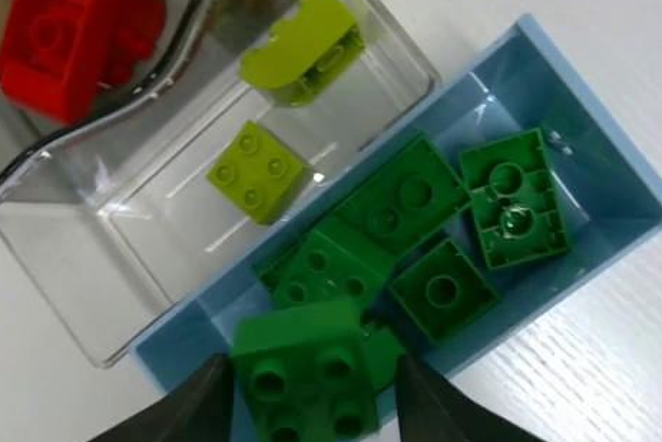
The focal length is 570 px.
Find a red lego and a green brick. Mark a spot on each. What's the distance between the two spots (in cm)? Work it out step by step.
Red lego: pixel (86, 19), depth ≈ 20.9 cm
Green brick: pixel (519, 220), depth ≈ 21.3 cm
Gap across the image ≈ 17.9 cm
Depth gap = 21.3 - 20.9 = 0.4 cm
Straight-line distance = sqrt(gap across the image^2 + depth gap^2) = sqrt(17.9^2 + 0.4^2) = 17.9 cm
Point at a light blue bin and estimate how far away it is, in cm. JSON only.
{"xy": [519, 88], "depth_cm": 19.8}
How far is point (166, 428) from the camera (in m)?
0.09
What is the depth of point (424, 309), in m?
0.22
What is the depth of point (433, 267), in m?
0.22
